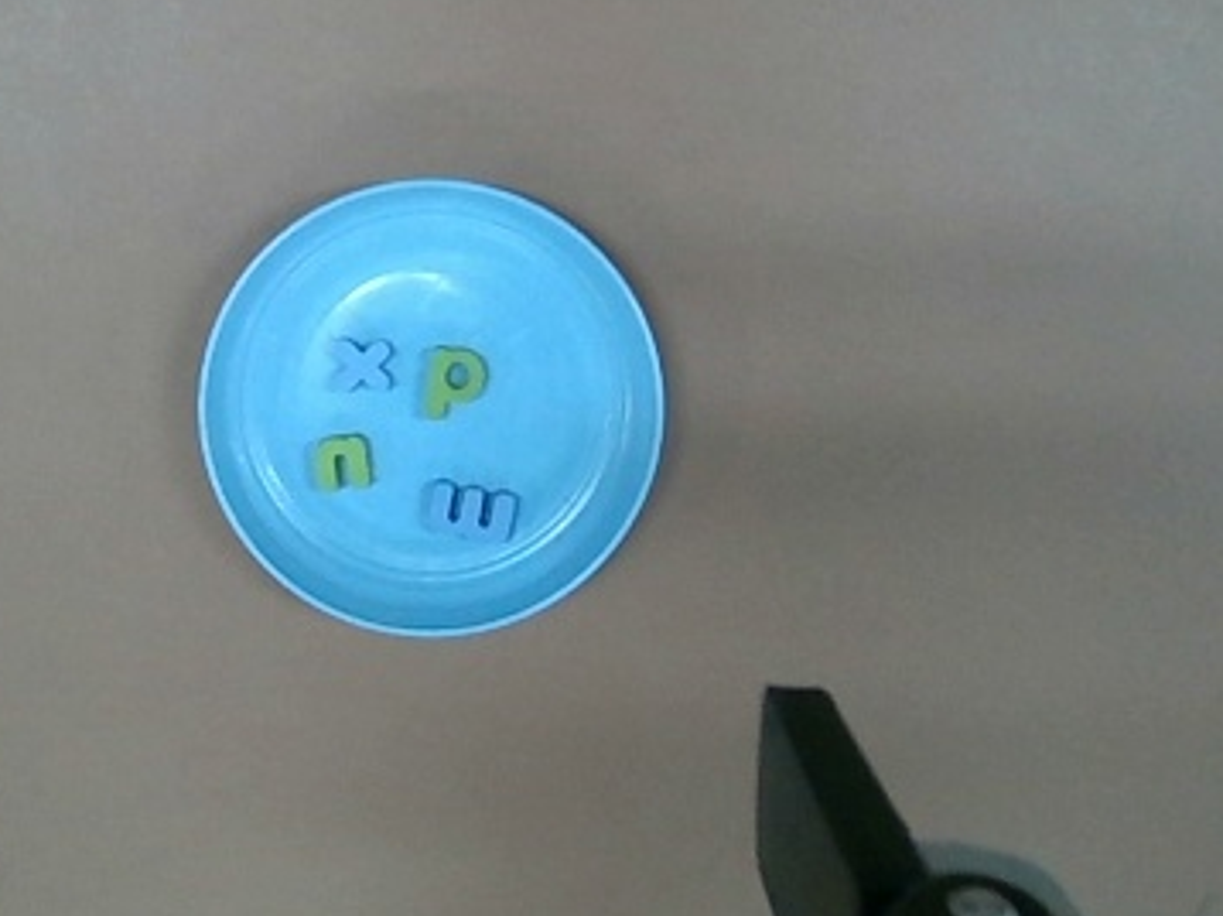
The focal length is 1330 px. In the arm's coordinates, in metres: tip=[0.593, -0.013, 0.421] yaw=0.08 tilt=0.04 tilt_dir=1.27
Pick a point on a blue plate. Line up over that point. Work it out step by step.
Blue plate: pixel (445, 264)
Going straight down, the gripper lands at: (417, 350)
Error right in the picture ≈ 0.013 m
Error up in the picture ≈ 0.037 m
Picture right, in the arm's axes = (cos(yaw), sin(yaw)) = (cos(0.08), sin(0.08)) = (0.997, 0.080)
Picture up, in the arm's axes = (-sin(yaw), cos(yaw)) = (-0.080, 0.997)
Move = error right × picture right + error up × picture up = 0.013 × (0.997, 0.080) + 0.037 × (-0.080, 0.997) = (0.010, 0.038) m
Goal = tip + move = (0.593, -0.013) + (0.010, 0.038) = (0.603, 0.025) m
Length of the move = √(0.010² + 0.038²) = 0.039 m
Lined up already (within 0.02 m)? 0.039 ≥ 0.02, so no
